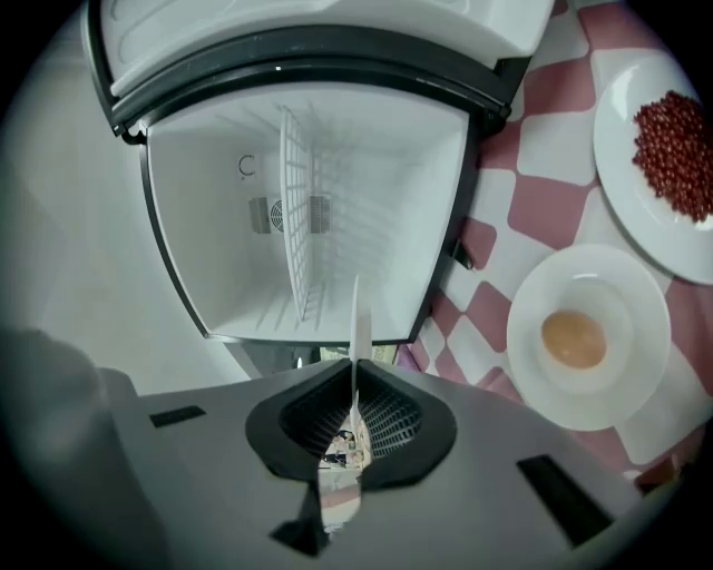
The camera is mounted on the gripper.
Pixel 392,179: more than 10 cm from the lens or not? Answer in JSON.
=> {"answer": true}
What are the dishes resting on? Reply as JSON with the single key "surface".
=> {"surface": "checkered cloth"}
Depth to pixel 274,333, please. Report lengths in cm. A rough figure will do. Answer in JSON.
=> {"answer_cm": 30}
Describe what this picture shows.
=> A wrist or gripper camera looks down at an open, empty small fridge with a white wire shelf, next to a checkered cloth holding a plate of small dark red beans and a white dish with an egg in it.
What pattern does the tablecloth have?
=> It has a checkered pattern of pinkish-red and white squares.
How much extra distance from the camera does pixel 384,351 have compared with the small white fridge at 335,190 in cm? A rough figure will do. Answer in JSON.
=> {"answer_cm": 14}
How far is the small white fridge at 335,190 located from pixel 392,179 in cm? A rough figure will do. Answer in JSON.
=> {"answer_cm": 13}
